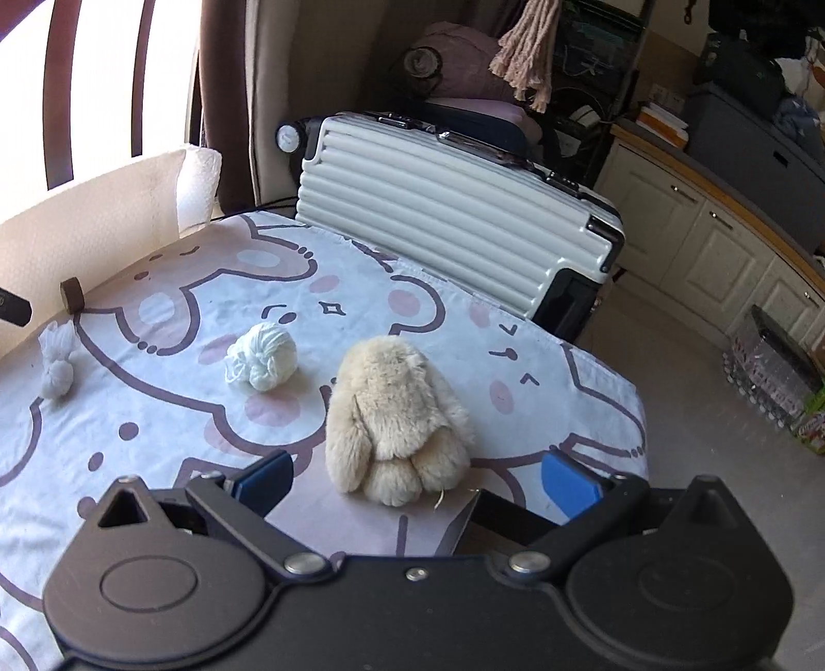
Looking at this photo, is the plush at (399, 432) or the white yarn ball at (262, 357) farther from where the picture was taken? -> white yarn ball
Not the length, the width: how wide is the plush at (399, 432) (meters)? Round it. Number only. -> 0.12
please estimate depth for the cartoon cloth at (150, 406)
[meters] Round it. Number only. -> 0.29
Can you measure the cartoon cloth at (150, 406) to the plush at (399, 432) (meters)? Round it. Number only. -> 0.24
